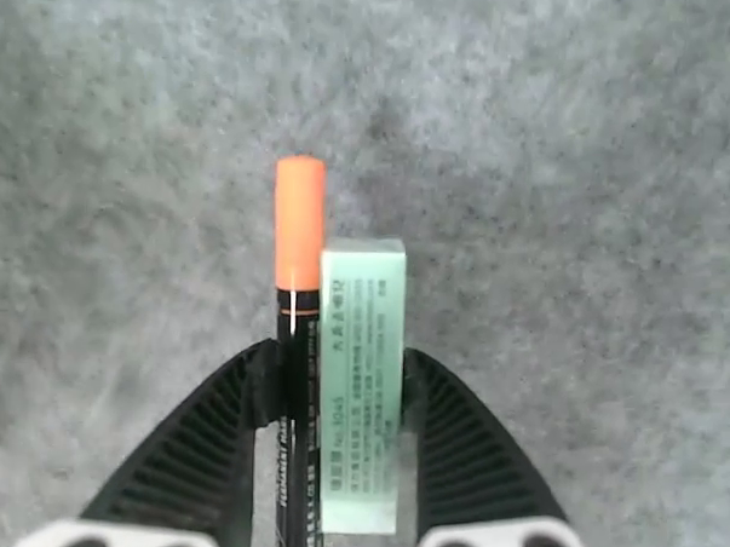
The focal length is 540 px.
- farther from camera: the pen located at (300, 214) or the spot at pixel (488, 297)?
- The spot at pixel (488, 297)
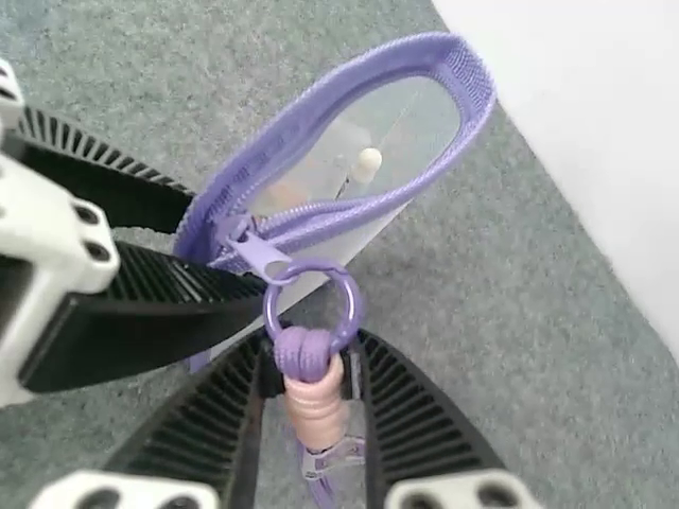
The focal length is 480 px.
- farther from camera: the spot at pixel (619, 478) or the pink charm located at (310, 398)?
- The spot at pixel (619, 478)
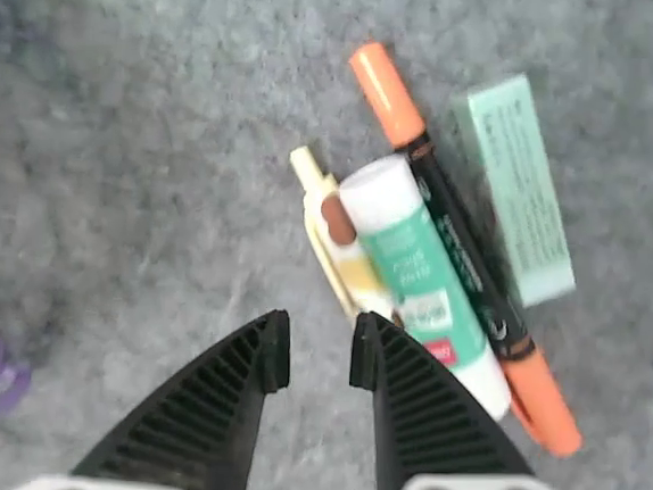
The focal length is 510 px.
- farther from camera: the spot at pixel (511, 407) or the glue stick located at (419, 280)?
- The spot at pixel (511, 407)
